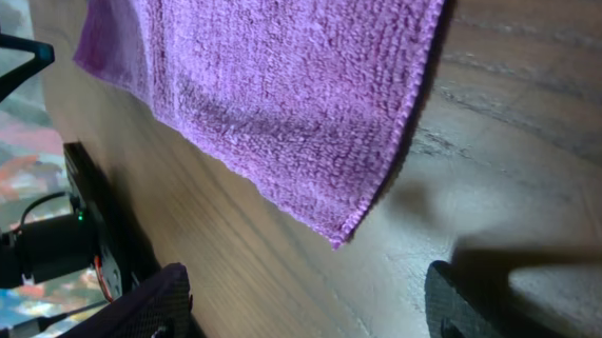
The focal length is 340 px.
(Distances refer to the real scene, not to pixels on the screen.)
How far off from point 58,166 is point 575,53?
137.0 cm

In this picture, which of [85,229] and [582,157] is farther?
[85,229]

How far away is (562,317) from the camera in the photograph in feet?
0.248

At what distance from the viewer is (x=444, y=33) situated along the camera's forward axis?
8.3cm

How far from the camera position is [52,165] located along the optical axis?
1.120 m

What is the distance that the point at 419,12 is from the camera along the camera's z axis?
8.5 cm

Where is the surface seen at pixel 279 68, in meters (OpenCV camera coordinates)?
(-0.008, -0.037, 0.127)

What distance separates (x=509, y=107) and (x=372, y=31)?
0.041 meters

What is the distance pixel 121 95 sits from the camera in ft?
0.944

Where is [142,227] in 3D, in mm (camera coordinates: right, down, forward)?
(-147, 55, 318)

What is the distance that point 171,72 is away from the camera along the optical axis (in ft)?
0.659

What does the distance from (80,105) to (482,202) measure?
48.3 cm

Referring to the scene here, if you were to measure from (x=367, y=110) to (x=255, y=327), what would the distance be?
140 millimetres

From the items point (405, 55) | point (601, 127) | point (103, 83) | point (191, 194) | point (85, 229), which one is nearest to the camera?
point (601, 127)

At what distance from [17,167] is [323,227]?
1.302 meters

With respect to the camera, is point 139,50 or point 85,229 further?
point 85,229

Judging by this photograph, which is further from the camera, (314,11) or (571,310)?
(314,11)

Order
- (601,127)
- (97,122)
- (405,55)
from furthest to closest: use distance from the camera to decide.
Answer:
(97,122) → (405,55) → (601,127)

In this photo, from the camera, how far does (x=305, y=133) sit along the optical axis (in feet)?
0.389

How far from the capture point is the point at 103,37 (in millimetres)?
276

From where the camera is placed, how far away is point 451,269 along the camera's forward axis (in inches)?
3.43

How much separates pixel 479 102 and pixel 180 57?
16.0cm

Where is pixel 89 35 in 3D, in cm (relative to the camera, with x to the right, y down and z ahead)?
(-18.0, -11.4, 28.8)
